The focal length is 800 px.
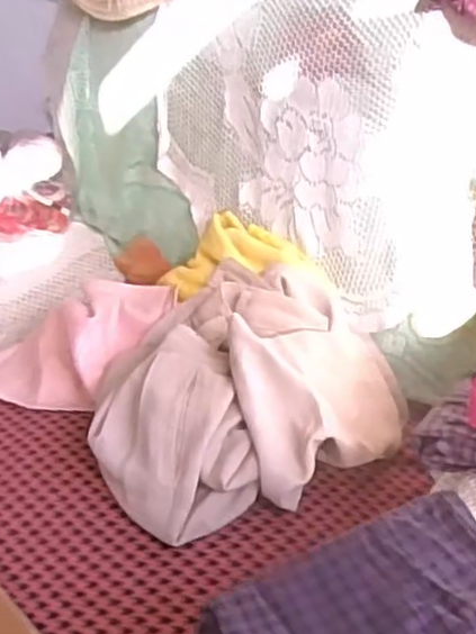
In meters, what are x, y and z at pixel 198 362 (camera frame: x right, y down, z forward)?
(-0.040, 0.048, 0.838)

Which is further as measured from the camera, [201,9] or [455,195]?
[201,9]

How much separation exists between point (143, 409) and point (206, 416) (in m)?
0.066

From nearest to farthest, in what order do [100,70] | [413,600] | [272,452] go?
[413,600], [272,452], [100,70]

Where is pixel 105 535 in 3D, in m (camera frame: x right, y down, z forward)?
(-0.124, 0.206, 0.754)

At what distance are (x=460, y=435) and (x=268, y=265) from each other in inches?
15.18

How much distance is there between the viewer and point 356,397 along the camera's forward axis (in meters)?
0.866

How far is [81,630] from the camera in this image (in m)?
0.664

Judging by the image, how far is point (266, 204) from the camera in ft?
3.346

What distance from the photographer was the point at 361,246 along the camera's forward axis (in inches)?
35.86

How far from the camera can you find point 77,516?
0.776 metres

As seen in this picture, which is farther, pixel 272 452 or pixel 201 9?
pixel 201 9

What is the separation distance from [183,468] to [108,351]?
0.770 feet

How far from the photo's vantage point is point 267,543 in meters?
0.736

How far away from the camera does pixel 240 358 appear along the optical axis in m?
0.825

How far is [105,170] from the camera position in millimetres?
1206

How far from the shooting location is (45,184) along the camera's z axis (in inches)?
47.79

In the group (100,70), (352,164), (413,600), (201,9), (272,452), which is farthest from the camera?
(100,70)

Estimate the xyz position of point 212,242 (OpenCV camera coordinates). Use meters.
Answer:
(-0.032, -0.095, 1.034)

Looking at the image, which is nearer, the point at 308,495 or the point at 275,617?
the point at 275,617

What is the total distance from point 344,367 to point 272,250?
18.8 cm

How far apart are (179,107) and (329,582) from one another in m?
0.755

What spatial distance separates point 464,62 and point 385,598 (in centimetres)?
54.1
